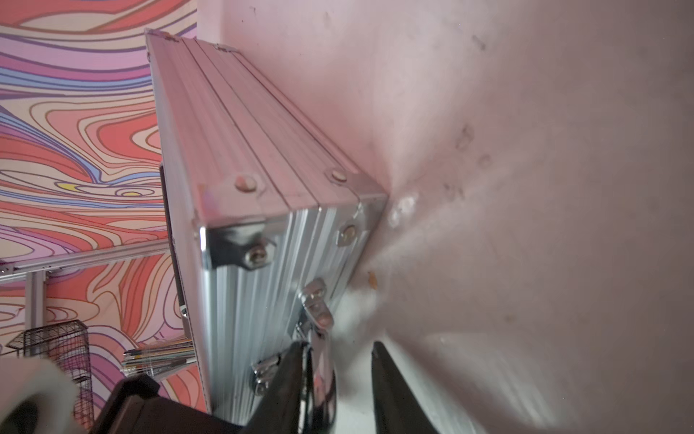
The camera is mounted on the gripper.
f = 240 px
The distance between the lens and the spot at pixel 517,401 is 6.8 centimetres.
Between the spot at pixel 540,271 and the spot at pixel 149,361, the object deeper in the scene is the spot at pixel 149,361.
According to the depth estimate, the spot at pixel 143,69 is 39.2 centimetres from the camera.
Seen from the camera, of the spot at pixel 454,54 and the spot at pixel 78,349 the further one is the spot at pixel 78,349.
